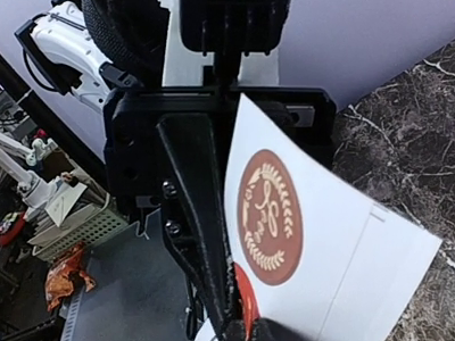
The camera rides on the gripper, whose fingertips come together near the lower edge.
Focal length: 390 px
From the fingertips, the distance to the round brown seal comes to 3.4 centimeters.
